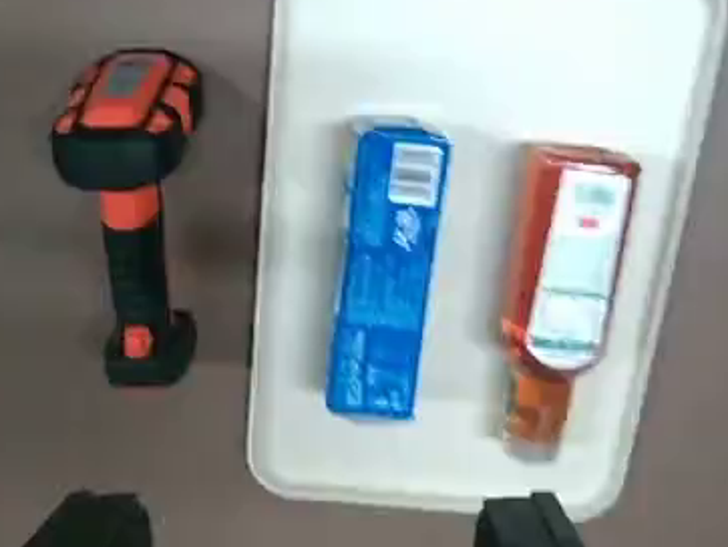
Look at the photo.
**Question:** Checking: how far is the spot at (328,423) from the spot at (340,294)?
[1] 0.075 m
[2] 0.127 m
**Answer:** [2]

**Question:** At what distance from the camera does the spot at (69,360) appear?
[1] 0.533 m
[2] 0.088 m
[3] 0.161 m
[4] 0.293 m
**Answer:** [1]

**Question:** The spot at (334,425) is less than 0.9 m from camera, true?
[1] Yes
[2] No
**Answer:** [1]

